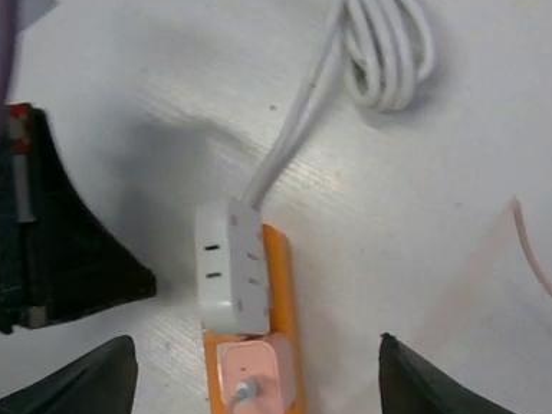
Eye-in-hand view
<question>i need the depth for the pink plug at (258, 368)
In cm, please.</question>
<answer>I'd say 26.5 cm.</answer>
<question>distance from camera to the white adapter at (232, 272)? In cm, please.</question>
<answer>Depth: 25.3 cm.</answer>
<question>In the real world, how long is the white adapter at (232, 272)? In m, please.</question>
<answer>My estimate is 0.061 m.</answer>
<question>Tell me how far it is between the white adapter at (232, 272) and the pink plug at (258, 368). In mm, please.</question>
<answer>They're about 48 mm apart.</answer>
